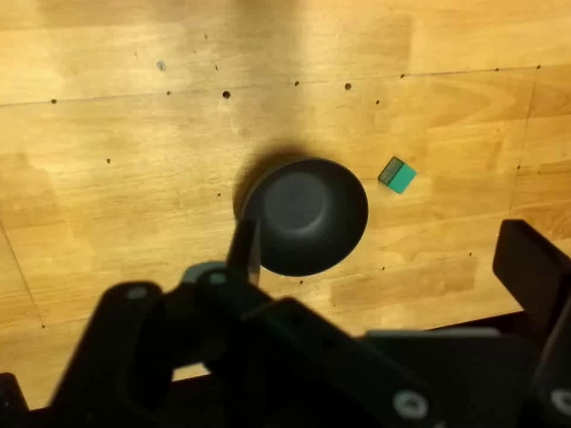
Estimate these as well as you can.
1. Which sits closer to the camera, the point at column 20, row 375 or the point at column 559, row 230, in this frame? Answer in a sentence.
The nearer one is the point at column 20, row 375.
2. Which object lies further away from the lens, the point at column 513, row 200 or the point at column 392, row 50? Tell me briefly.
the point at column 513, row 200
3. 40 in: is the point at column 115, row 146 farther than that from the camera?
no
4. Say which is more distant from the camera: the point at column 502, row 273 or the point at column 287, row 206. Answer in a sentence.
The point at column 287, row 206 is further.
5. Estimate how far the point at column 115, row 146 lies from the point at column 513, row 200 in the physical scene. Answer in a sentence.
The distance is about 24.6 in.
